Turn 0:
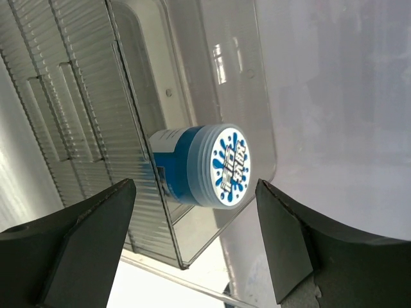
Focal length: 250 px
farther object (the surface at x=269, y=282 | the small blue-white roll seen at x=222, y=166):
the surface at x=269, y=282
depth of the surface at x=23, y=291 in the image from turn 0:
6.3 cm
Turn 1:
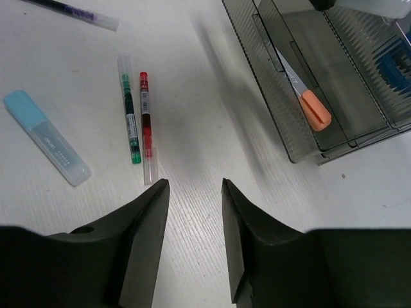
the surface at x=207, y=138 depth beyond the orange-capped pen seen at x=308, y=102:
4.1 cm
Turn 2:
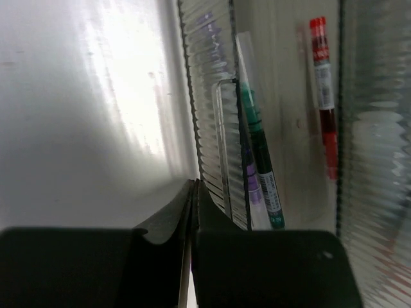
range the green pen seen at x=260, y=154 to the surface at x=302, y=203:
8.0 cm
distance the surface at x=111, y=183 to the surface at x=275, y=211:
10.3 cm
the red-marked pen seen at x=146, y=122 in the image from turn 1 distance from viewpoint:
29.4 cm
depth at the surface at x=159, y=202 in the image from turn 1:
11.8 cm
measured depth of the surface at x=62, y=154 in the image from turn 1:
25.7 cm
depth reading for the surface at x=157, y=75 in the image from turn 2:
13.6 cm
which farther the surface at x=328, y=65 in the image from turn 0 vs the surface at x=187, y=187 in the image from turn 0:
the surface at x=328, y=65 in the image from turn 0
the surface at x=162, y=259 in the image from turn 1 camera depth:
26.3 cm
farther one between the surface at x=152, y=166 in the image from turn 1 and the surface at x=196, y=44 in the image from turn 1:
the surface at x=196, y=44 in the image from turn 1
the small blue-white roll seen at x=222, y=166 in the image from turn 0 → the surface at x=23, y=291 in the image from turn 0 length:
13.0 cm
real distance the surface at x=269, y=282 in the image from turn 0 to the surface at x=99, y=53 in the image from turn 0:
53.0 cm
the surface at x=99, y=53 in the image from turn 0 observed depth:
14.6 cm
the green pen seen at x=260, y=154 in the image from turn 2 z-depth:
15.2 cm
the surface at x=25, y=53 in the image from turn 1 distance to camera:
29.2 cm
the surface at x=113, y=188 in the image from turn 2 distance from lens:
13.9 cm
